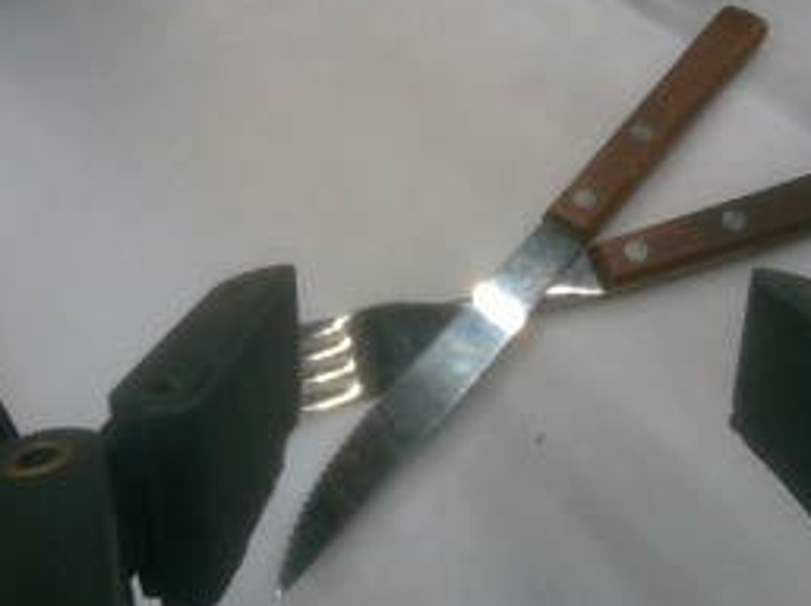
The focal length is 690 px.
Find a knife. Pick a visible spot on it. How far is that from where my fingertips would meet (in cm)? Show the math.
Where the fingertips would meet: at (510, 315), depth: about 11.2 cm
Knife: at (427, 392), depth: about 16.5 cm
Forward = object depth - fingertip depth = 16.5 - 11.2 = 5.3 cm
Right of the fingertips: about -1.6 cm
Down from the fingertips: about 2.3 cm
Total distance = sqrt(forward^2 + right^2 + down^2) = sqrt(5.3^2 + (-1.6)^2 + 2.3^2) = 6.0 cm
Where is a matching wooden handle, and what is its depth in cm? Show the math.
Pixel: (730, 39)
Edges: (639, 104), (677, 137)
Size in pixels = sqrt((677 - 639)^2 + (137 - 104)^2) = 50 px
Actual size: about 1.5 cm
Distance from the camera = focal length * actual size / size in pixels = 690 * 1.5 / 50 = 20.7 cm
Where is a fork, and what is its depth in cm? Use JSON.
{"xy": [361, 345], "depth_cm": 17.8}
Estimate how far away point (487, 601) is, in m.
0.148
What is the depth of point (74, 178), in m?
0.214
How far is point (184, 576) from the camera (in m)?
0.071
